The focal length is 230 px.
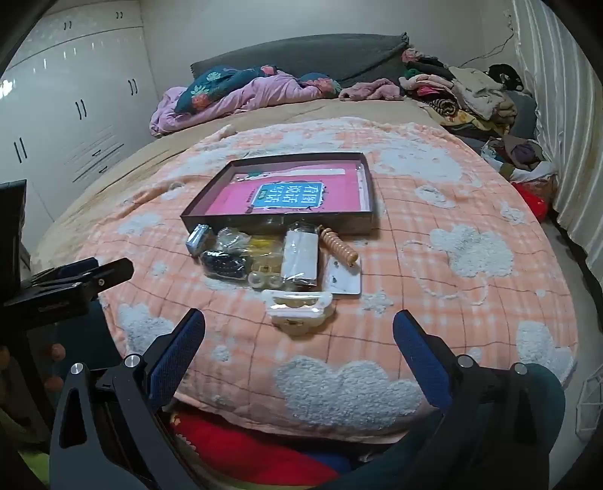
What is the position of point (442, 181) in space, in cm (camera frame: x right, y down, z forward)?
(29.3, -13.6, 39.7)

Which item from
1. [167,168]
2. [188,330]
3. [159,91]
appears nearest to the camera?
[188,330]

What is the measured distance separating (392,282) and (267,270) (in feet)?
0.489

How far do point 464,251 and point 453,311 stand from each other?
0.102m

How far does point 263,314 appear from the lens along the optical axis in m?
0.251

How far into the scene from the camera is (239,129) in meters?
0.981

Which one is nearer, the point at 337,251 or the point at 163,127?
the point at 337,251

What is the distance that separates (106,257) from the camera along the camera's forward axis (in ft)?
1.199

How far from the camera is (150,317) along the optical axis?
0.266m

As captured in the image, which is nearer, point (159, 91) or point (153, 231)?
point (153, 231)

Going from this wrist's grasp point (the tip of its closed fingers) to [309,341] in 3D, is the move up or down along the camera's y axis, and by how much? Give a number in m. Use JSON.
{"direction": "down", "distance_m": 0.058}

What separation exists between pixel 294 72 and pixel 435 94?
4.054 ft

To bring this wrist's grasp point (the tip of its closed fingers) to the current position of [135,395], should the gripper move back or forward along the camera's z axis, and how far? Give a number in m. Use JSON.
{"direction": "back", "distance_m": 0.083}

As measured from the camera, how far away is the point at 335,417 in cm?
19.0

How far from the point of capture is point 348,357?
8.09 inches

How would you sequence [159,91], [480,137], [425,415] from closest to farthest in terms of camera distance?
1. [425,415]
2. [480,137]
3. [159,91]

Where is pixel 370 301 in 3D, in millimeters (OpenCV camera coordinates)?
(76, 58, 238)

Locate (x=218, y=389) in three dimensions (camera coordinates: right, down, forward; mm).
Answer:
(-94, 166, 221)

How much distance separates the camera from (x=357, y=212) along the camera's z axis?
288mm

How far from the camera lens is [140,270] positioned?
0.328 m

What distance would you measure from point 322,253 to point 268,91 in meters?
1.510

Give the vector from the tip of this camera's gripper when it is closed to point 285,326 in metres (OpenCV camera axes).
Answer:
(-0.015, 0.044, 0.098)

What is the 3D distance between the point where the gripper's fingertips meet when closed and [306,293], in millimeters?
107

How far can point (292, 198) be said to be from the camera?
398mm

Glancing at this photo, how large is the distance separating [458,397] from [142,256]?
0.455 meters

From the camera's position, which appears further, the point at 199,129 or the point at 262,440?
the point at 199,129

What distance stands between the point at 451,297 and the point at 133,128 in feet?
10.019
